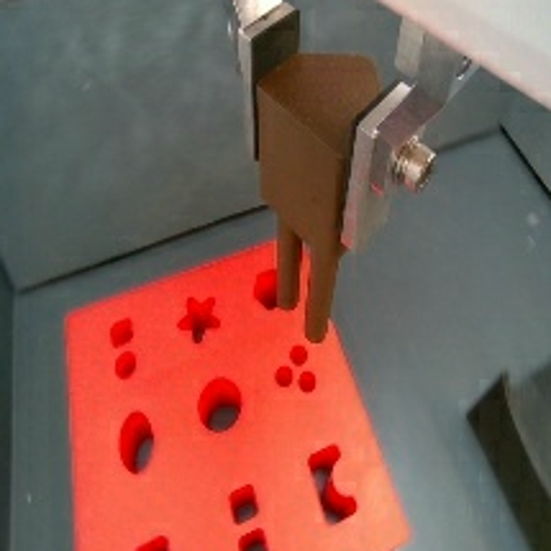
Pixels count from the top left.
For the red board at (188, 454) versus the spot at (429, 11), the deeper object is the red board at (188, 454).
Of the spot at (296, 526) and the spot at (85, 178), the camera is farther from the spot at (85, 178).
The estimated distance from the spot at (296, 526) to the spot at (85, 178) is thirty-three centimetres.
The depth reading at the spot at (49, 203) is forty-two centimetres.
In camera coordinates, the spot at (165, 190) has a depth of forty-five centimetres.
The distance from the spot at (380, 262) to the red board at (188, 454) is twenty-six centimetres.
